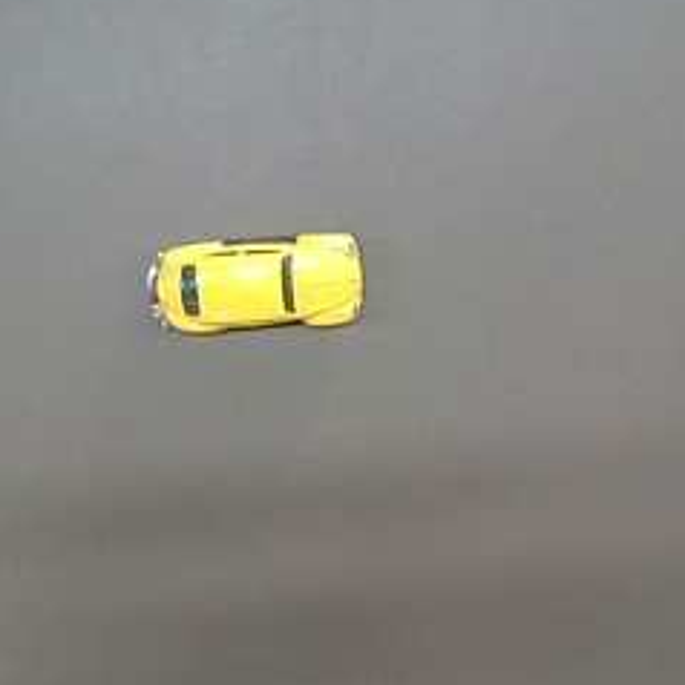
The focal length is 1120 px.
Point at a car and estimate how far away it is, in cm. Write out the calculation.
Location: (257, 283)
Edges: (152, 292), (364, 277)
Size in the image = sqrt((364 - 152)^2 + (292 - 277)^2) = 213 px
Real size ≈ 11.0 cm
Depth = focal length * real size / size in the image = 1120 * 11.0 / 213 = 57.8 cm
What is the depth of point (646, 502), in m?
0.61
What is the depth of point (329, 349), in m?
0.60
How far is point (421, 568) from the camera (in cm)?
61.5
